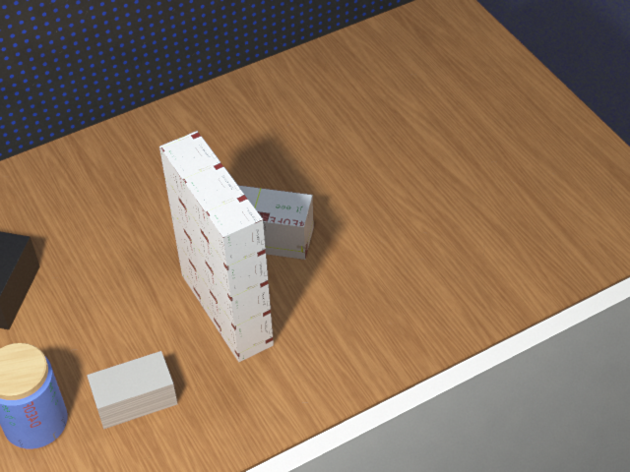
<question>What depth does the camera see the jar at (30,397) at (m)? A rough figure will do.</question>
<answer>Approximately 1.5 m</answer>
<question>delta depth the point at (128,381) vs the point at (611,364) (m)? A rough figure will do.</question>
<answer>Approximately 0.2 m</answer>
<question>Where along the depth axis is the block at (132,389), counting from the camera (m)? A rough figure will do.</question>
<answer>Approximately 1.6 m</answer>
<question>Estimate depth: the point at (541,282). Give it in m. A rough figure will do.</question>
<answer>Approximately 1.7 m</answer>
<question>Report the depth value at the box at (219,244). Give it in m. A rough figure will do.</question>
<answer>Approximately 1.5 m</answer>
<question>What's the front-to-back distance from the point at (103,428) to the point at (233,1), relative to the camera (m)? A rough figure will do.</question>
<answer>Approximately 0.5 m</answer>
